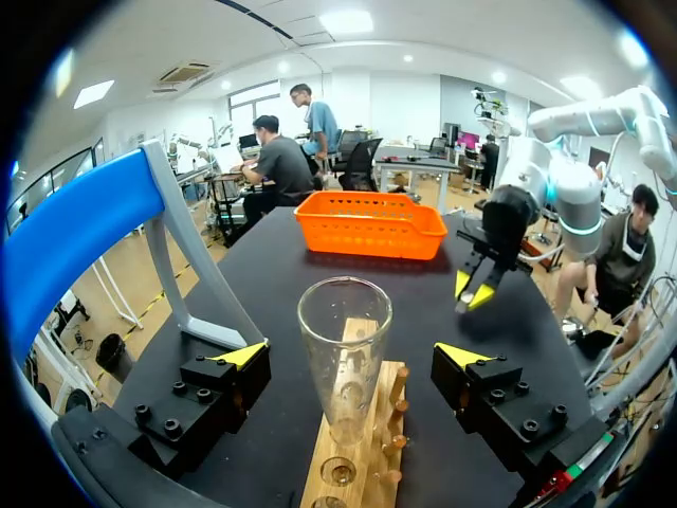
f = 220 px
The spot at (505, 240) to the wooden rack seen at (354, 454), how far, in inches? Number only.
13
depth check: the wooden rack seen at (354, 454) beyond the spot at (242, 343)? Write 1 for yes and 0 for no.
0
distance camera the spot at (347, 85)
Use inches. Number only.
149
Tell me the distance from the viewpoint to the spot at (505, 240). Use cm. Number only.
26
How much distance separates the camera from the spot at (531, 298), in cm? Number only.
32
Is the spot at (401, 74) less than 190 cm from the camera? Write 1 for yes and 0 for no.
0
